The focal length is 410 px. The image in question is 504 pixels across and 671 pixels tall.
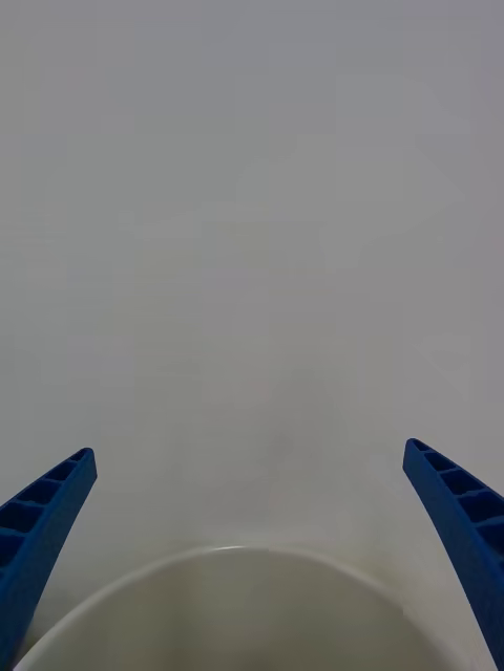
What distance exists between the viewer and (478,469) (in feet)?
0.77

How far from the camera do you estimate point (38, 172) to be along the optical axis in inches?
9.14

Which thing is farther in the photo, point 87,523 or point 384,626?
point 87,523

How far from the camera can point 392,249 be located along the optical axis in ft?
0.76

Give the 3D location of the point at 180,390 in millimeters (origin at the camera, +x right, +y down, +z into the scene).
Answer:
(-40, 31, 234)

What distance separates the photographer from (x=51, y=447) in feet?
0.77

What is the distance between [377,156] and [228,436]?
18.2 cm

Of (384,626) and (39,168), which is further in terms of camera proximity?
(39,168)

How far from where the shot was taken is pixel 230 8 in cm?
23.2

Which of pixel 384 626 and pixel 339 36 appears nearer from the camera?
pixel 384 626

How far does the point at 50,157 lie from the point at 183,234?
8.7cm

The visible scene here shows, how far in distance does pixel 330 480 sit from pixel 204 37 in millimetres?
264

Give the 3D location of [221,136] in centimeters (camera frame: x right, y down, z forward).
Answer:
(-1.7, -11.4, 23.3)

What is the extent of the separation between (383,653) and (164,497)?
0.445 feet

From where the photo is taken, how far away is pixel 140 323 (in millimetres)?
233

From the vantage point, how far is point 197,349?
9.20 inches

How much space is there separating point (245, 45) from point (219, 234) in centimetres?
11.0

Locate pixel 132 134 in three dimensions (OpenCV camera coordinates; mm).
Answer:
(-67, -114, 231)

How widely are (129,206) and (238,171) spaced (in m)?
0.07

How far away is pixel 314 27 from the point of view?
0.23 metres

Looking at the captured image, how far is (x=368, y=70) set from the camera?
9.29 inches
